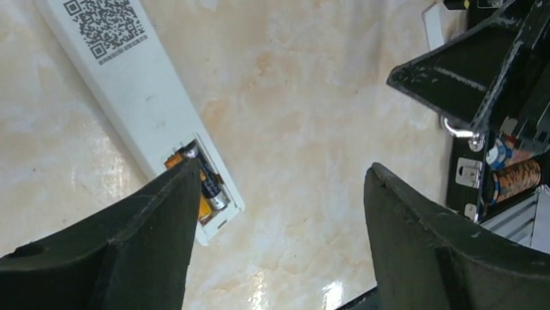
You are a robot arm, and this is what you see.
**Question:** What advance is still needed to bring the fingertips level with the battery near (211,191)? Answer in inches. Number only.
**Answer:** 1.5

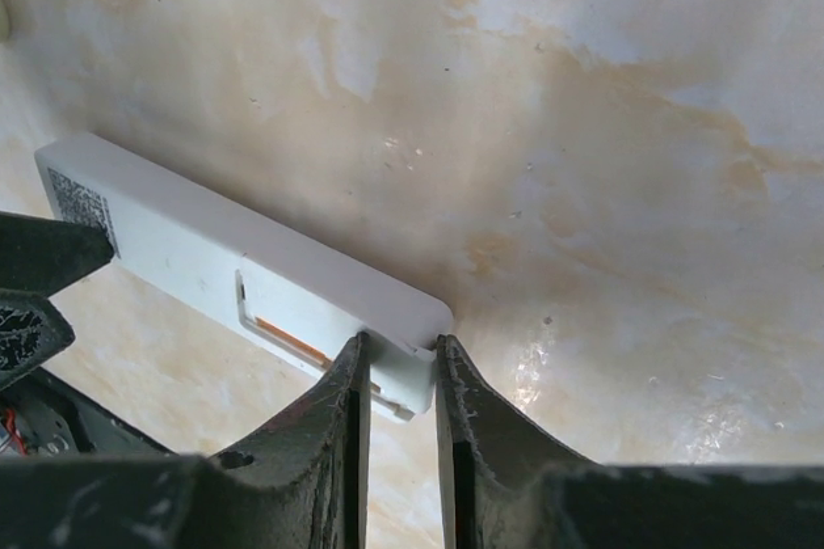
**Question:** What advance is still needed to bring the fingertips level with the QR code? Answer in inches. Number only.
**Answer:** 2.1

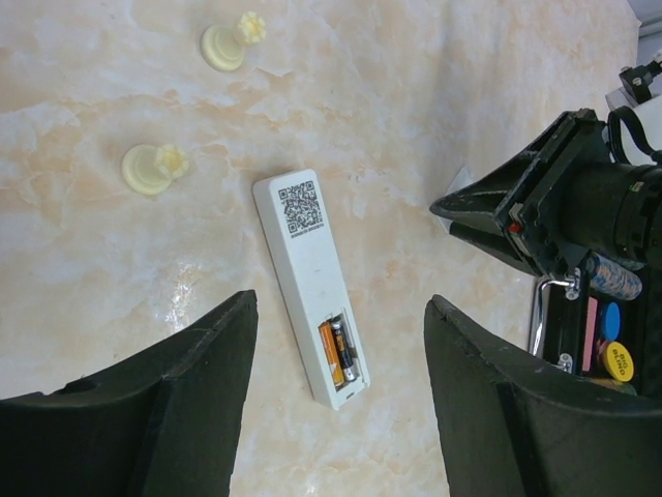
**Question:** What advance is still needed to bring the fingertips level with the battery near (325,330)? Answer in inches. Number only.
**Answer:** 2.2

